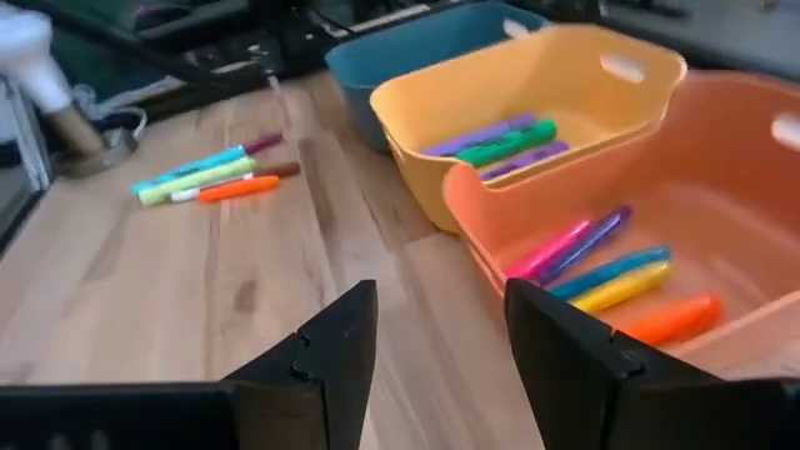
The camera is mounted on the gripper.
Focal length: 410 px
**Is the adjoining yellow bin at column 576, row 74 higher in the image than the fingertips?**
Yes.

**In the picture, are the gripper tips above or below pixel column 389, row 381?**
Above.

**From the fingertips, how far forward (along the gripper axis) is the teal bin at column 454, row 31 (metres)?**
0.396 m.

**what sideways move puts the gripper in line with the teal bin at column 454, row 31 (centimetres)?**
Right 4.6 cm.

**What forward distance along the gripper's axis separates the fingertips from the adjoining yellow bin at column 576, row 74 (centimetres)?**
29.2 cm.

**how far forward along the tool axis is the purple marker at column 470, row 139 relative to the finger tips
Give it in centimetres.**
27.5 cm.

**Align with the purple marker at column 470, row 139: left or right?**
Right.

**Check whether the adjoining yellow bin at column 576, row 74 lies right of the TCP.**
Yes.

